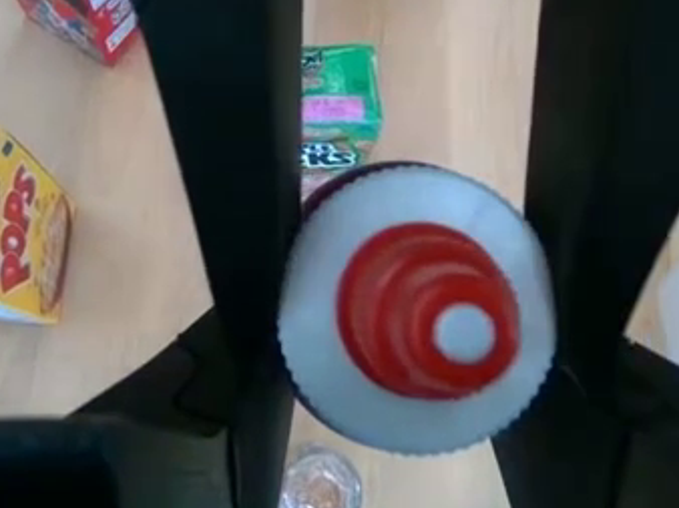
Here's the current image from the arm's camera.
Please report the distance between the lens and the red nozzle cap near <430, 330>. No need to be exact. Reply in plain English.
Roughly 5 centimetres.
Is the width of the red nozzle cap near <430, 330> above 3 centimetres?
no
